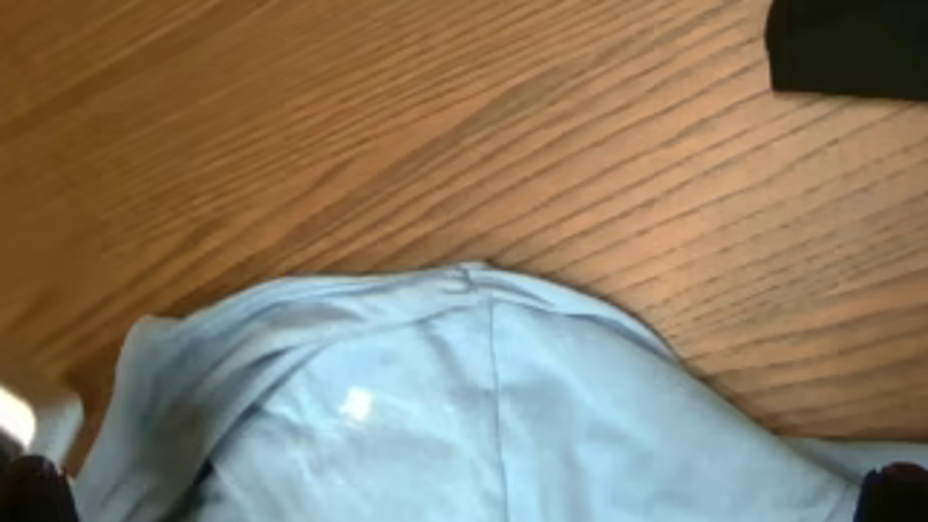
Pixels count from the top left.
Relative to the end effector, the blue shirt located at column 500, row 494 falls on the right.
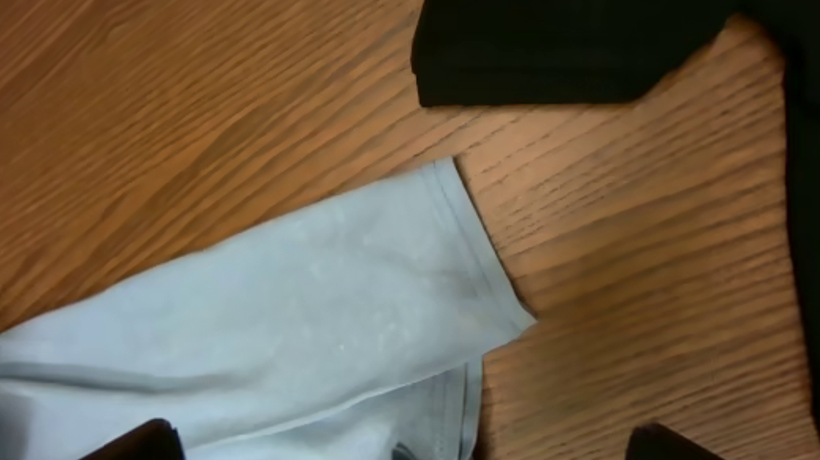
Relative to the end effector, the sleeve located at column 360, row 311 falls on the left.
